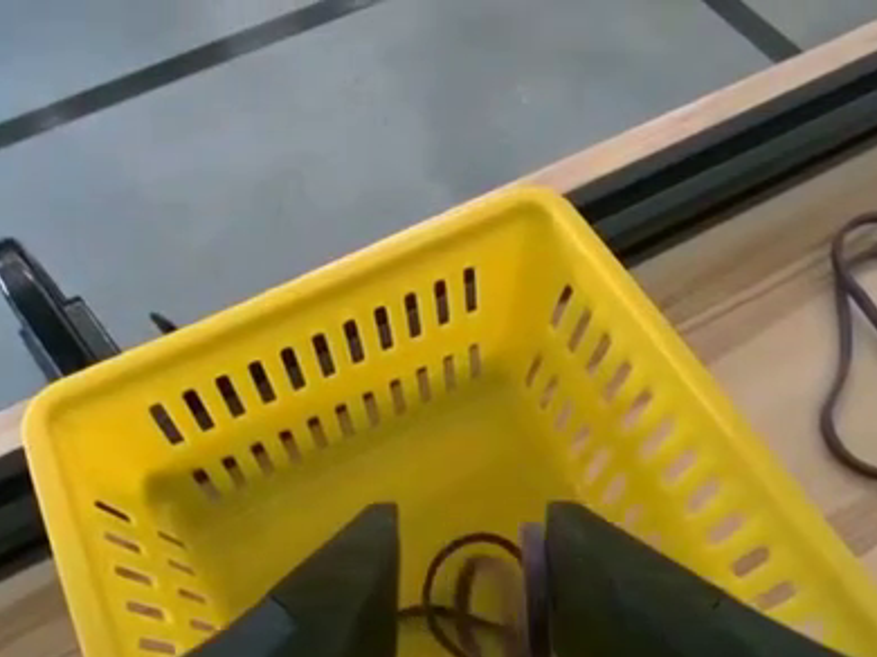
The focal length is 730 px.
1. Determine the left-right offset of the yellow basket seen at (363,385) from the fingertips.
0.9 in left
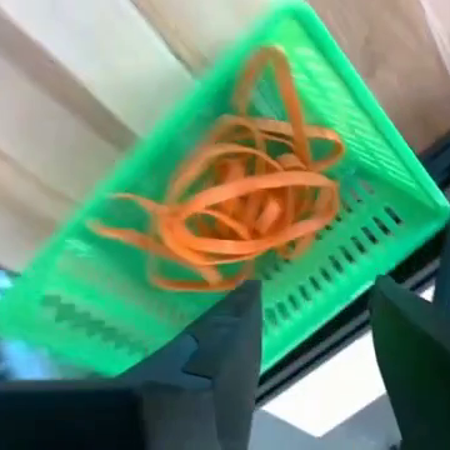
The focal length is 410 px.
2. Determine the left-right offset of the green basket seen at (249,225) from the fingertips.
1.0 in left
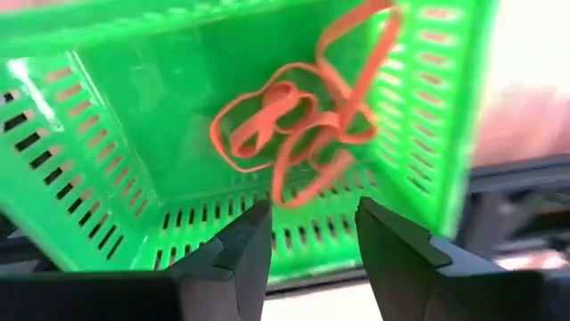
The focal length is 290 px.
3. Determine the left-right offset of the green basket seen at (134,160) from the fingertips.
3.4 in left
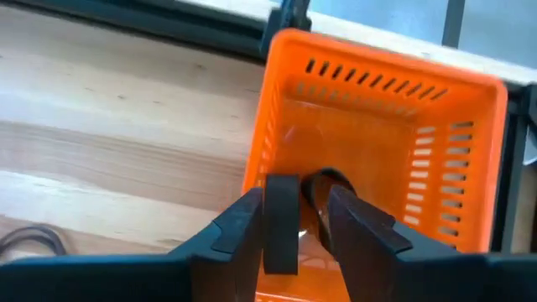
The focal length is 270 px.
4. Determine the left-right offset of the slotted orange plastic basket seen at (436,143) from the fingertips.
3.3 in right
